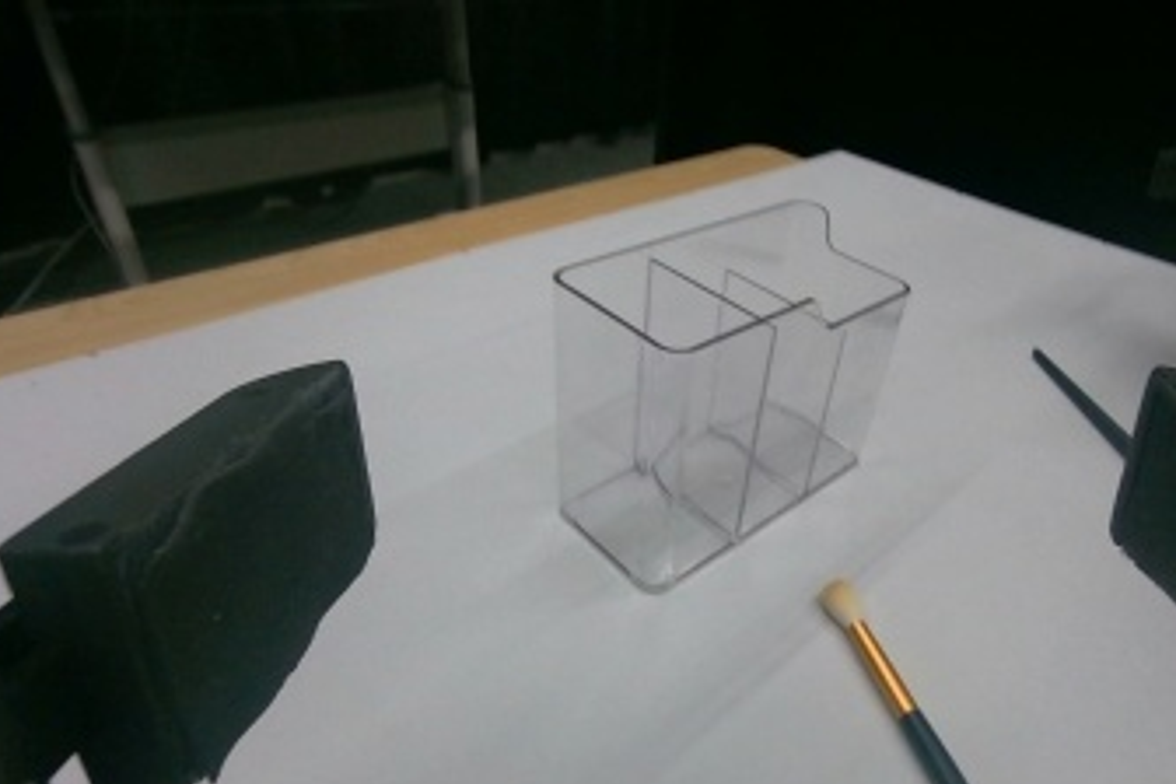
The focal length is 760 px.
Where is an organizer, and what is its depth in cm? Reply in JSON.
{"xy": [757, 365], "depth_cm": 23.9}
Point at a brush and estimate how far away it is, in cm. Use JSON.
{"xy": [841, 600], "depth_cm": 26.7}
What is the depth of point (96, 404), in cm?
32.8
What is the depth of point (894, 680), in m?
0.24
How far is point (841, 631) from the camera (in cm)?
26.5
